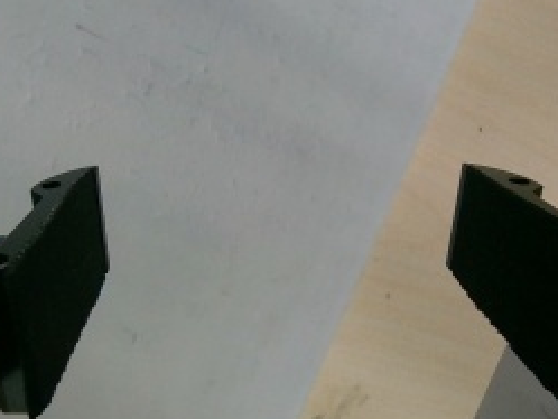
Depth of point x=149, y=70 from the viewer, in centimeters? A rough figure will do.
24 cm.
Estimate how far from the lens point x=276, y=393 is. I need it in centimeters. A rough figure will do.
Roughly 28 cm.
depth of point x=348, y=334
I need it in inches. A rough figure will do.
Its depth is about 12 in.
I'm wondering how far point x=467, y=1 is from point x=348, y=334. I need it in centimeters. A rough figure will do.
Straight line: 20 cm.
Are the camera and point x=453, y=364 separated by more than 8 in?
Yes.
